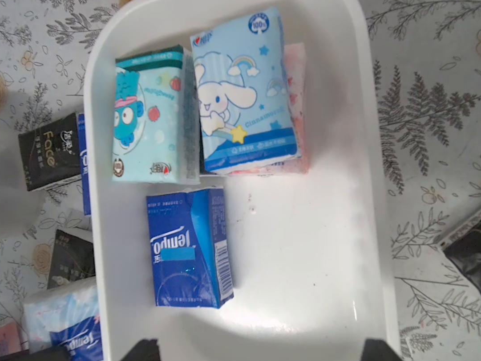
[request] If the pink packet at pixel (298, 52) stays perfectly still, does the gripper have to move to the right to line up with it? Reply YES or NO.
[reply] YES
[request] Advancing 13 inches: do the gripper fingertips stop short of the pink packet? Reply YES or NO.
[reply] NO
